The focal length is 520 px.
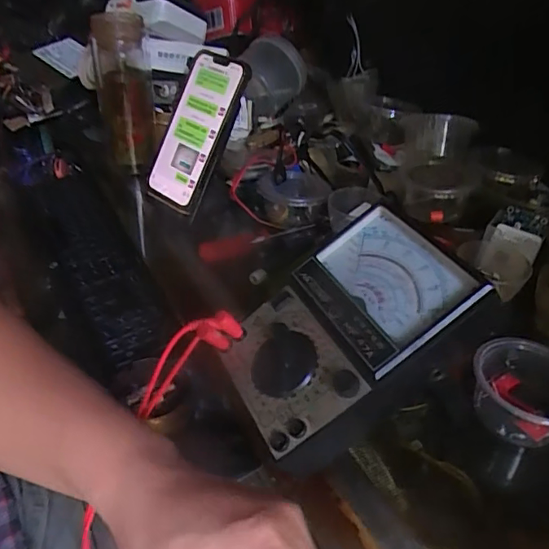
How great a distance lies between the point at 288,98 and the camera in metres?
0.69

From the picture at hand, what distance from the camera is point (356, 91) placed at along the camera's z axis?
63.3cm

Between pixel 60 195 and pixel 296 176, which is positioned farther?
pixel 60 195

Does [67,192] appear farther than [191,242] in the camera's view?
Yes

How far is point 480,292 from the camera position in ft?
0.96

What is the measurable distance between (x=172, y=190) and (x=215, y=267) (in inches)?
3.93

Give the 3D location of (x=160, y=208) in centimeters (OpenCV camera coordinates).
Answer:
(-12.7, -7.3, 57.6)

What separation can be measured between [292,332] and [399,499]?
12.7 cm

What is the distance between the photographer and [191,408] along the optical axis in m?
0.52

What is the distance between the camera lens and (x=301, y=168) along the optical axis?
62.2 centimetres

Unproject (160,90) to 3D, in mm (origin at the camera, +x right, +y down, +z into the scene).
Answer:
(-151, -244, 684)

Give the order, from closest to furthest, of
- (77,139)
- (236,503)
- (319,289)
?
1. (236,503)
2. (319,289)
3. (77,139)

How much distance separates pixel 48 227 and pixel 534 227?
0.63m

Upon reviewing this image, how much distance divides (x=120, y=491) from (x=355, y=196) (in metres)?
0.38

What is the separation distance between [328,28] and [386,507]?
69.1 cm

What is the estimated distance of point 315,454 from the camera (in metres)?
0.31

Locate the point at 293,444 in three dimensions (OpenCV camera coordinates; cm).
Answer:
(1.1, 10.0, 30.4)

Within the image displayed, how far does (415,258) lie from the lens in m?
0.34

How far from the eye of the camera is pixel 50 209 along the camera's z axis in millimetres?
762

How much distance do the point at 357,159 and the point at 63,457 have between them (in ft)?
1.45

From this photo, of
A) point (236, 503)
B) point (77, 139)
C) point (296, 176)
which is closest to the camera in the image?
point (236, 503)

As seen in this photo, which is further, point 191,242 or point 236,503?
point 191,242

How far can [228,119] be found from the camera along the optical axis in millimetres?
528
